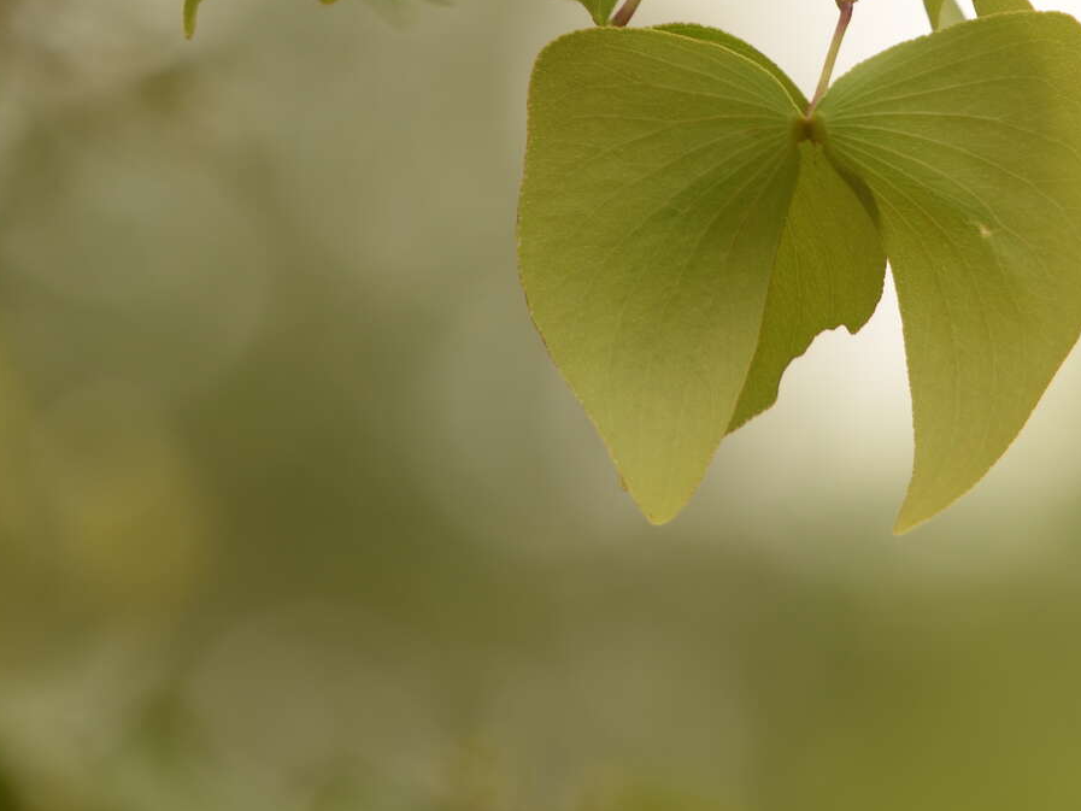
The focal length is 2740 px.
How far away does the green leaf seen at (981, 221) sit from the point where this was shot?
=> Roughly 39.3 centimetres.
